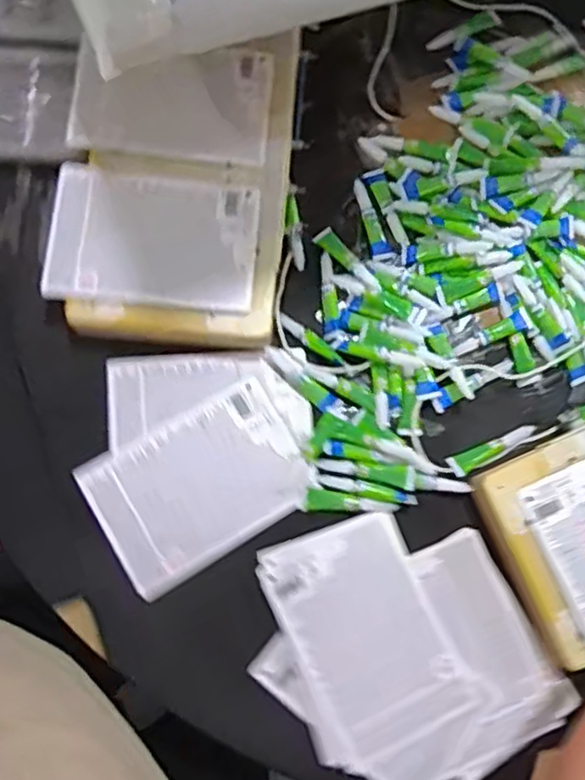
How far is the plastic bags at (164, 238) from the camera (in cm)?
56.1
